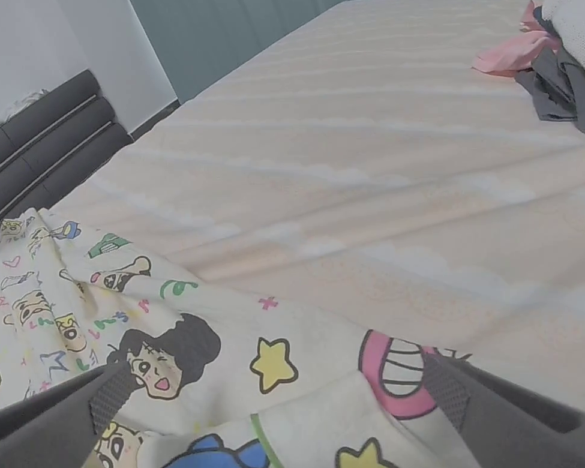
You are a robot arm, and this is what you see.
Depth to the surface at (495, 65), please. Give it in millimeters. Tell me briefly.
Close to 273 millimeters.
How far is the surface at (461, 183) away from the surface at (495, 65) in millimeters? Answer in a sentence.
It's about 205 millimeters.
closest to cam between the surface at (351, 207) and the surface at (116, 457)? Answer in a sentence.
The surface at (116, 457) is closest.
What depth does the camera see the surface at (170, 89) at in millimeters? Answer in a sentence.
The depth is 1903 millimeters.
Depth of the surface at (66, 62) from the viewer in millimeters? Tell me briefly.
1334 millimeters, roughly.
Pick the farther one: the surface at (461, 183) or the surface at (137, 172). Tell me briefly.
Looks like the surface at (137, 172).
